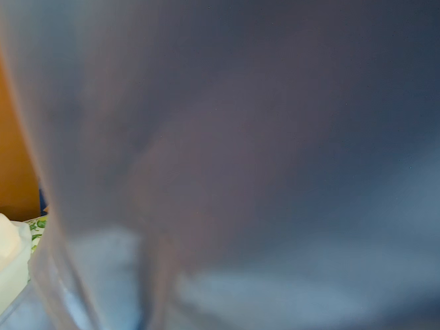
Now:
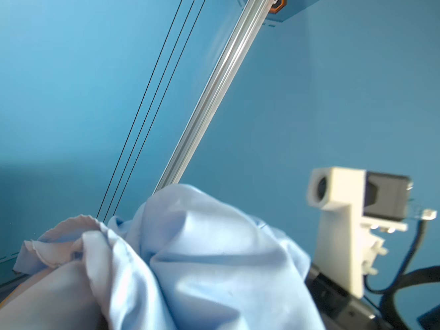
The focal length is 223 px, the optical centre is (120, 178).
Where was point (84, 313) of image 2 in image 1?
moved
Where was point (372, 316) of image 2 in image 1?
moved
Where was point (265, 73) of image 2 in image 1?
out of view
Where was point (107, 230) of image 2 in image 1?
moved
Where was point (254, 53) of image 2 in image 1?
out of view
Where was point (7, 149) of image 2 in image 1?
out of view
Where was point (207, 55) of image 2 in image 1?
out of view
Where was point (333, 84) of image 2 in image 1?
out of view
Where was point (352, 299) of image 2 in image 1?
moved
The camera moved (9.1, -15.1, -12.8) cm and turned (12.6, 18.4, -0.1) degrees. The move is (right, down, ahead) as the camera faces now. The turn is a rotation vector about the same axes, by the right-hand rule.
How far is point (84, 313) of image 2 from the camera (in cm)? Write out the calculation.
Same point in image 1: it moved, so can't triangulate
Depth by eye ≈ 9.1 cm
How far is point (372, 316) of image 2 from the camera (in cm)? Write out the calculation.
Same point in image 1: it moved, so can't triangulate
Depth by eye ≈ 14.9 cm
